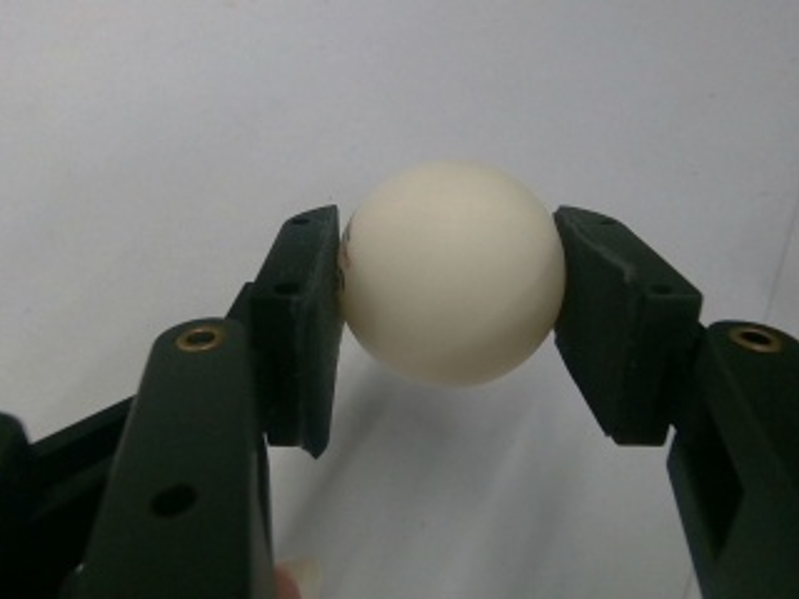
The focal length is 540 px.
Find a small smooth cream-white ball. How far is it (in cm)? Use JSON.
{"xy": [450, 258], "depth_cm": 9.8}
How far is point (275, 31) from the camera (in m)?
0.198
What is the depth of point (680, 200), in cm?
18.7
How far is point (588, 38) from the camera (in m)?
0.225
